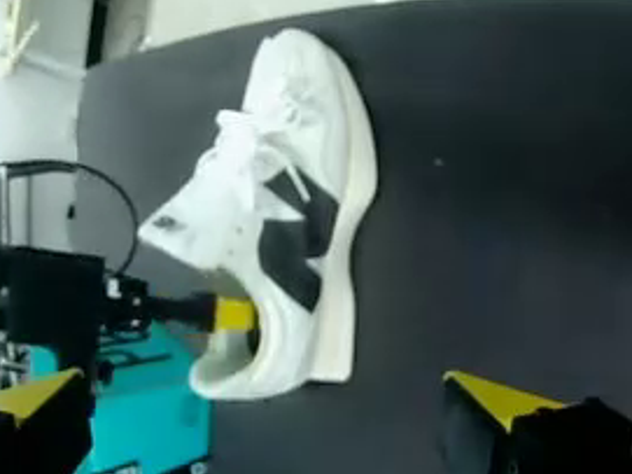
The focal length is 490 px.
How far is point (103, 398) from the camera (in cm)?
48.2
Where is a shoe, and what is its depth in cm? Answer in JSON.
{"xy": [271, 206], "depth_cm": 34.6}
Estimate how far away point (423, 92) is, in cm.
32.7
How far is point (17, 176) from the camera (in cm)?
285.6
